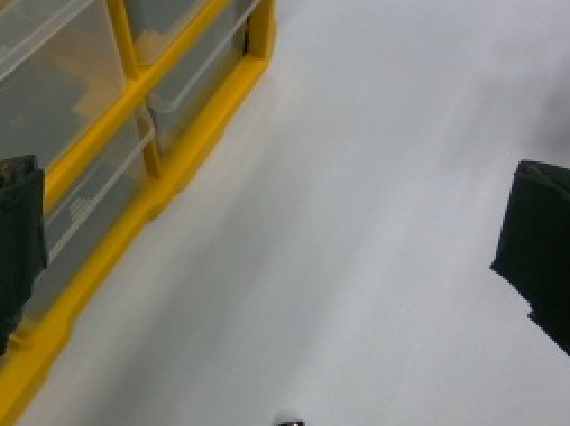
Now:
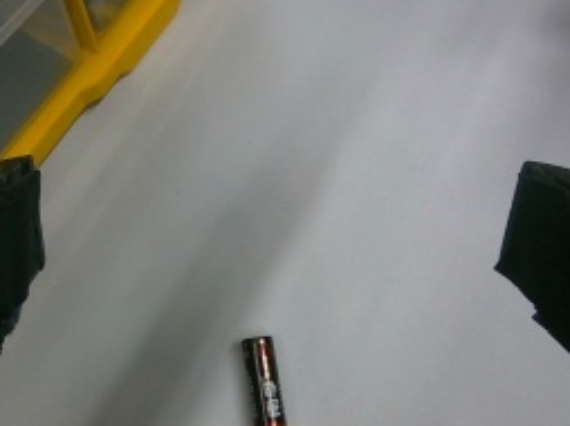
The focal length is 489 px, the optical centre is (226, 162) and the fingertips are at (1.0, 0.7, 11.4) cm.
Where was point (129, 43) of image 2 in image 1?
[186, 167]
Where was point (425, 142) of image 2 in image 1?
[430, 250]
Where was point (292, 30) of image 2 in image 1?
[318, 152]
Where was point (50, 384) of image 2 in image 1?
out of view
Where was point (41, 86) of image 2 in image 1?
[117, 207]
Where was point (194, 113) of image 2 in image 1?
[236, 224]
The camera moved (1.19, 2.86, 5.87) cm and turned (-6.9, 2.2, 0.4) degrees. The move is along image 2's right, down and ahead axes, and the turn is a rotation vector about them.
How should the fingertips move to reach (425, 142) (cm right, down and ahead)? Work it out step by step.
Same point in image 1: (430, 250)
Lens distortion: small
Corrected for the turn = (430, 250) rotated by (6.9, -2.2, -0.4) degrees = (406, 188)
Disparity in y = 188 - 142 = 46 px
Pixels from centre = 188 - 162 = 26 px
Depth = (focal length * move down - pixels from centre * move ahead) / disparity = (489 * 2.86 - 26 * 5.87) / 46 = (1398.54 - 152.62) / 46 = 1245.92 / 46 = 27.1 cm
Right of the camera = (x - centre x) * depth / focal length = (425 - 226) * 27.1 / 489 = 11.0 cm
Down from the camera = (y - centre y) * depth / focal length = (142 - 162) * 27.1 / 489 = -1.1 cm
From the fingertips = (right, down, depth) - fingertips = (11.0, -1.1, 27.1) - (1.0, 0.7, 11.4) = (10.0, -1.8, 15.7) cm
Would the fingertips close on that exact spot? no
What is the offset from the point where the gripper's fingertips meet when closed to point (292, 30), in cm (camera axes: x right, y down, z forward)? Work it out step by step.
Same point in image 1: (318, 152)
Lens distortion: small
Corrected for the turn = (318, 152) rotated by (6.9, -2.2, -0.4) degrees = (299, 92)
Disparity in y = 92 - 30 = 62 px
Pixels from centre = 92 - 162 = -70 px
Depth = (focal length * move down - pixels from centre * move ahead) / disparity = (489 * 2.86 - (-70) * 5.87) / 62 = (1398.54 - (-410.9)) / 62 = 1809.44 / 62 = 29.2 cm
Right of the camera = (x - centre x) * depth / focal length = (292 - 226) * 29.2 / 489 = 3.9 cm
Down from the camera = (y - centre y) * depth / focal length = (30 - 162) * 29.2 / 489 = -7.9 cm
From the fingertips = (right, down, depth) - fingertips = (3.9, -7.9, 29.2) - (1.0, 0.7, 11.4) = (2.9, -8.6, 17.8) cm
Would the fingertips close on that exact spot? no
